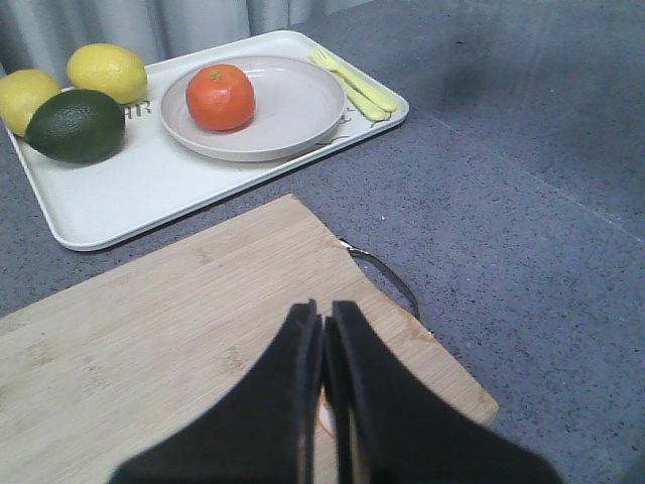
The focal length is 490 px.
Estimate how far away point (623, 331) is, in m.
0.357
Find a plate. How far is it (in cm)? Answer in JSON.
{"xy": [298, 95], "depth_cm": 58.6}
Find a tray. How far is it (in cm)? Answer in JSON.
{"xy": [97, 206], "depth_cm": 44.3}
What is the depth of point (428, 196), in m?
0.462
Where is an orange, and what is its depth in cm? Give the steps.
Position in the image: (220, 96)
Edges: (187, 105), (253, 89)
Span in the image = sqrt((253 - 187)^2 + (105 - 89)^2) = 68 px
True span: about 6.8 cm
Depth = focal length * true span / span in the image = 490 * 6.8 / 68 = 49.0 cm
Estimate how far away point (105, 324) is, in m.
0.341
